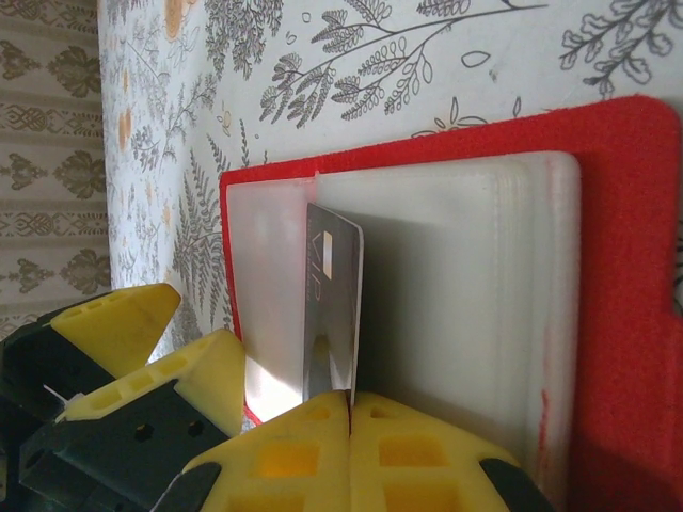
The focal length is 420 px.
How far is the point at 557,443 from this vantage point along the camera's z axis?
0.225ft

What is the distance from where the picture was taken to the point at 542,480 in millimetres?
71

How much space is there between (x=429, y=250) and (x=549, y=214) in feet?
0.084

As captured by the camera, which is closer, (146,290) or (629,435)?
(629,435)

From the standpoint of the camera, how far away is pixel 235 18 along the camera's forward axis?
0.173 m

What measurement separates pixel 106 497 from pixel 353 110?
14.2cm

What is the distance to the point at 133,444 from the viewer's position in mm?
131

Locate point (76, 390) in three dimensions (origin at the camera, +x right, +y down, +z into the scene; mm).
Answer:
(-146, 74, 224)

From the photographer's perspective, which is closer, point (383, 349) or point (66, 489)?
point (383, 349)

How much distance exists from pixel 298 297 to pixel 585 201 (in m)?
0.091

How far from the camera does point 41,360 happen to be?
0.213m

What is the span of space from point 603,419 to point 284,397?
0.357ft

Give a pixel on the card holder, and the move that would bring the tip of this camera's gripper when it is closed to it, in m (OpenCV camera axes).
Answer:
[624,267], offset (0.040, -0.034, -0.033)

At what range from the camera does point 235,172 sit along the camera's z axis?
0.580 feet

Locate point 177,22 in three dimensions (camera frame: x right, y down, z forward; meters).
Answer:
(-0.097, -0.136, 0.240)

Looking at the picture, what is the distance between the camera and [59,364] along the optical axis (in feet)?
0.713

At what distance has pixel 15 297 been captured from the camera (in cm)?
56.4

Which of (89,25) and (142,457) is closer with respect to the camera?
(142,457)
